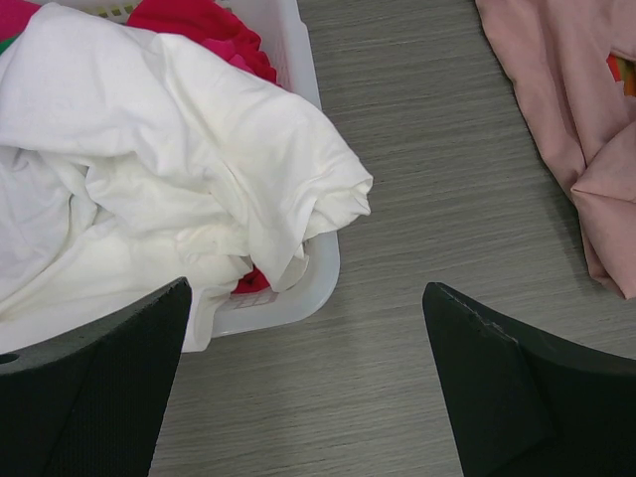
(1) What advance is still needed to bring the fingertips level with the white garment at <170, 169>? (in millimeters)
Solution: 84 mm
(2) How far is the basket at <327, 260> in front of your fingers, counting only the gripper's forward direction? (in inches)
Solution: 2.4 in
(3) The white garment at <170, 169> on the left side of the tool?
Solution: Yes
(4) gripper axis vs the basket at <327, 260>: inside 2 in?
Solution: No
